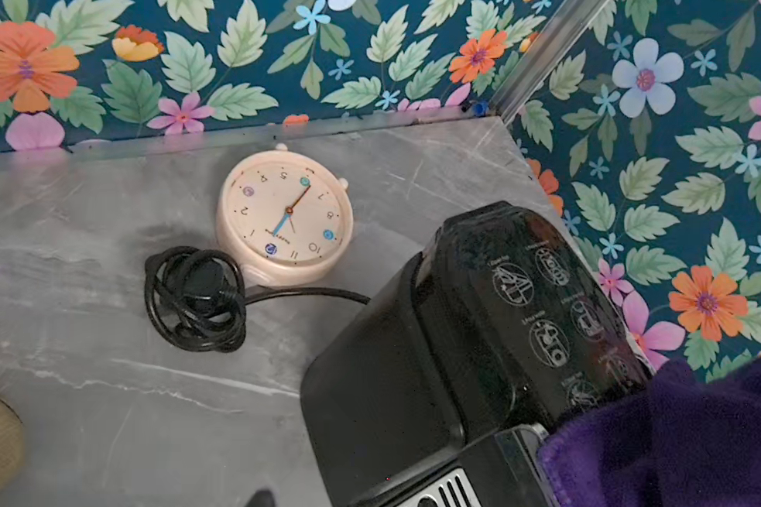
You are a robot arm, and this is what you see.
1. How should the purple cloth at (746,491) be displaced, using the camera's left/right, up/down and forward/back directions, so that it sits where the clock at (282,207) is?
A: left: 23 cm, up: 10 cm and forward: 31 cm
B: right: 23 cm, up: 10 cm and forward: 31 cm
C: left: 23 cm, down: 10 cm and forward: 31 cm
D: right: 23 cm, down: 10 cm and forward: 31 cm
A
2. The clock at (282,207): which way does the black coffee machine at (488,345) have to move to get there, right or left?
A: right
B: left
B
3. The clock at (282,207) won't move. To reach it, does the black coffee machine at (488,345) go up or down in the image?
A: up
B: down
A
